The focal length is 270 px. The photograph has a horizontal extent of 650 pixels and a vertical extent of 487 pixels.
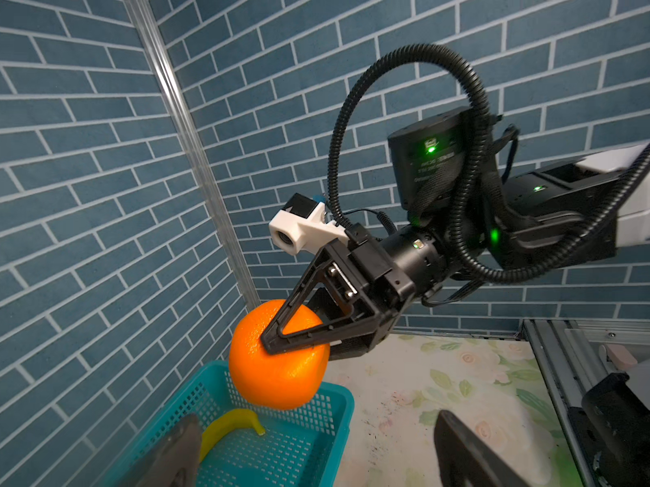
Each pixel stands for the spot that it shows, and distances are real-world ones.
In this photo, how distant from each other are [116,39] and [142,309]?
522mm

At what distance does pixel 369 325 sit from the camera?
0.594 ft

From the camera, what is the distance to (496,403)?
1.565 ft

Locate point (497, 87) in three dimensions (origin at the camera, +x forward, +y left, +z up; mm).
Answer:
(486, -285, 239)

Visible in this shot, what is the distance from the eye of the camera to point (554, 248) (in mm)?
199

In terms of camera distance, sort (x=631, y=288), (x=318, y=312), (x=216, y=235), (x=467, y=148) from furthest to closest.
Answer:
(x=216, y=235)
(x=631, y=288)
(x=318, y=312)
(x=467, y=148)

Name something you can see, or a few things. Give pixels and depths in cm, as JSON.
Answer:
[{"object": "basket", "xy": [340, 395], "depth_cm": 43.9}]

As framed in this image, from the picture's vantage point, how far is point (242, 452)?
49.0cm

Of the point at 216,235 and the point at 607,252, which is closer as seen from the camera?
the point at 607,252

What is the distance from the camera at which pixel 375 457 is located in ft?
1.440

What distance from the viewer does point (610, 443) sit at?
0.996 feet

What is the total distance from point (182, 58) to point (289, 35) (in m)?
0.271

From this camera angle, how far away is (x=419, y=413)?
49.0 cm

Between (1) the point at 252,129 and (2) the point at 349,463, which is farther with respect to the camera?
(1) the point at 252,129

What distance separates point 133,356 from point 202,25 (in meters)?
0.660

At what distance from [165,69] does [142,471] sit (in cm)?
79.5

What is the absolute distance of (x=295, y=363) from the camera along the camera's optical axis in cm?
18.3

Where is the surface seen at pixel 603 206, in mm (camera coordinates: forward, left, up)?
(193, -186, 22)
